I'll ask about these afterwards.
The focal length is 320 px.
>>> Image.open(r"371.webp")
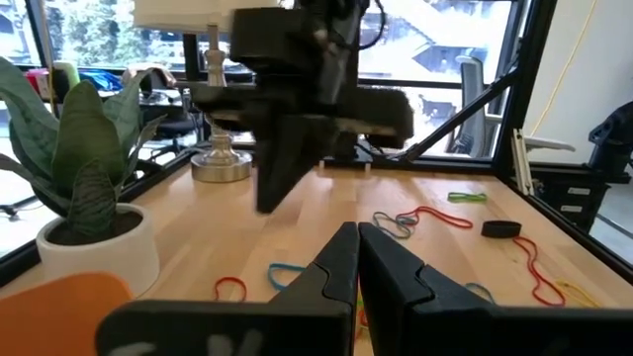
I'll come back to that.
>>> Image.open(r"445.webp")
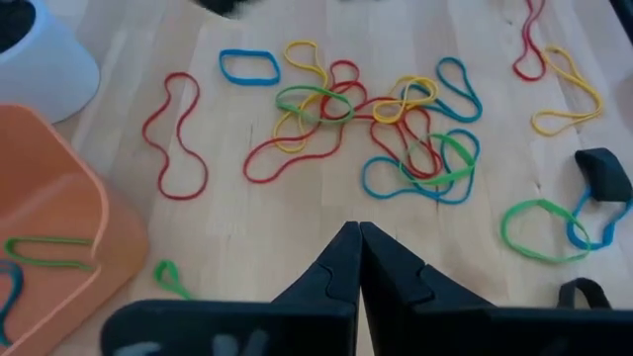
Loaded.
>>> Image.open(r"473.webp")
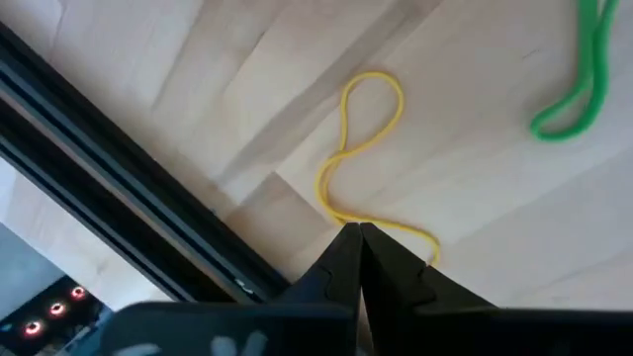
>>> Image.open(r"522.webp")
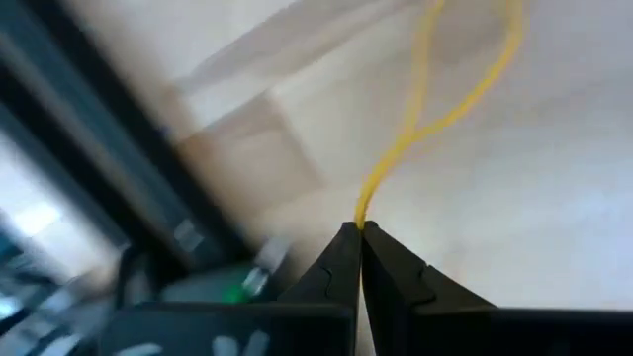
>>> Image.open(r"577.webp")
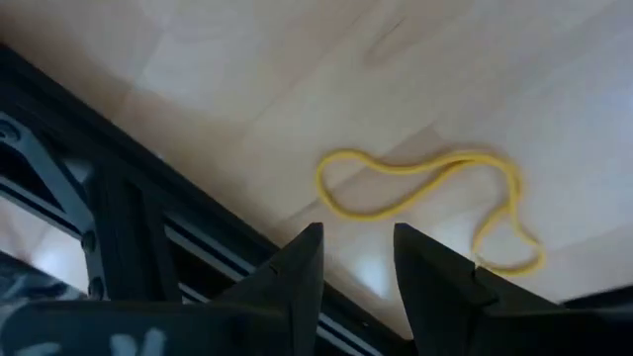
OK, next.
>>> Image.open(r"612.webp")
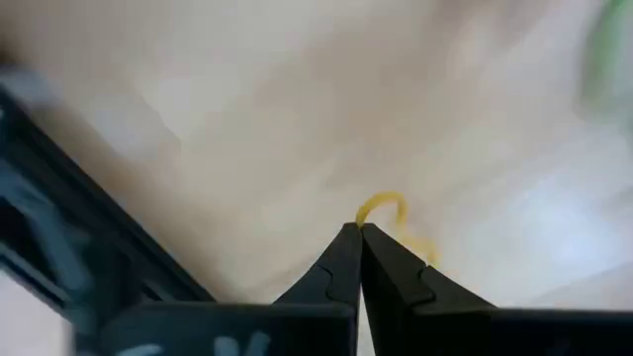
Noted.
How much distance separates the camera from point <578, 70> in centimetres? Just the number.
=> 13.5
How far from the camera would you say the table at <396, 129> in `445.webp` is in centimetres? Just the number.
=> 29.6
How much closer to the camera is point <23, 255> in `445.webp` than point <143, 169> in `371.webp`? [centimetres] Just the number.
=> 38.4
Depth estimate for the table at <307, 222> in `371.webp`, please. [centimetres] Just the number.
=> 49.4
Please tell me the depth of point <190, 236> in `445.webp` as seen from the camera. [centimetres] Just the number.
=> 25.6
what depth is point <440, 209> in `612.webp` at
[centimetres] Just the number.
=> 16.8
